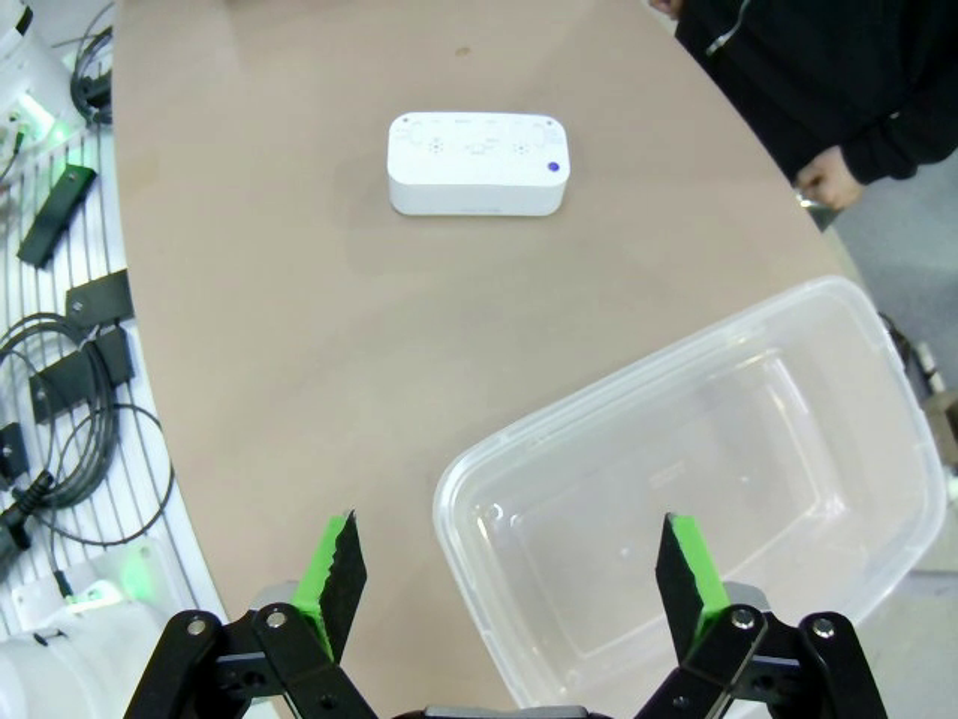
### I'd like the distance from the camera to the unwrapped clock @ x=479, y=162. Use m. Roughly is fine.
0.38 meters

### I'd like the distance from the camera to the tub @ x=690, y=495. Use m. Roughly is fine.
0.38 meters

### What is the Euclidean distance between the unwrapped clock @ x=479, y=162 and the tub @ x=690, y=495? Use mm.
290 millimeters

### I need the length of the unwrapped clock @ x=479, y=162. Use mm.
137 millimeters

